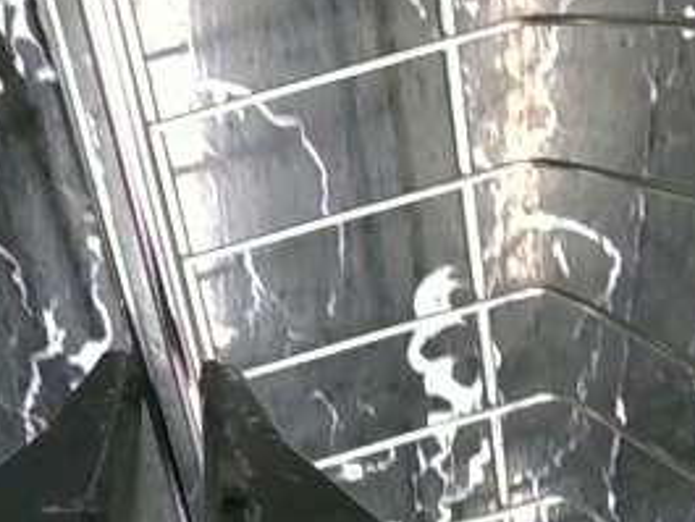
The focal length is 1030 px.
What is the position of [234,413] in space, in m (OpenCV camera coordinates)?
(-0.013, 0.018, 0.119)

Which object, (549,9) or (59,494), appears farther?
(549,9)

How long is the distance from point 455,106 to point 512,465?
0.354 feet

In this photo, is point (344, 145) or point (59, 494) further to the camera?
point (344, 145)

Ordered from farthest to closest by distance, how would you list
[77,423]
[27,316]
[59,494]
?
[27,316], [77,423], [59,494]

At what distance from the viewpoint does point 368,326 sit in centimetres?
26.1

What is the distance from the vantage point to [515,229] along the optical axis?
265 millimetres

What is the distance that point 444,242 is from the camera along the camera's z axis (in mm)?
259

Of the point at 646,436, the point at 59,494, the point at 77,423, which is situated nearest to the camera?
the point at 59,494

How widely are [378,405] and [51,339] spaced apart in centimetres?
8.8

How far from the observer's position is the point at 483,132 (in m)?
0.251

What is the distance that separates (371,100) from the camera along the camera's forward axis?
237 millimetres

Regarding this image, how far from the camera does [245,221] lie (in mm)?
238

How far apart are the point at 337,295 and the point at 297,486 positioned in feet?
0.521

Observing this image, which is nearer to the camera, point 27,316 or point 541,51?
point 27,316

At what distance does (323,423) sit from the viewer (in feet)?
0.878

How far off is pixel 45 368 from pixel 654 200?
6.32 inches

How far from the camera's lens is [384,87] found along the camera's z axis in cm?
23.7

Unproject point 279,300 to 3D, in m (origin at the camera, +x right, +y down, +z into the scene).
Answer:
(-0.017, 0.009, 0.249)

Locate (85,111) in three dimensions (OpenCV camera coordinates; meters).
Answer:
(-0.056, -0.032, 0.214)

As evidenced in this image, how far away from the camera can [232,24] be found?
0.717 ft

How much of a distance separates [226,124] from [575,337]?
0.384 feet

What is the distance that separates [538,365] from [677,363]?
0.044 m
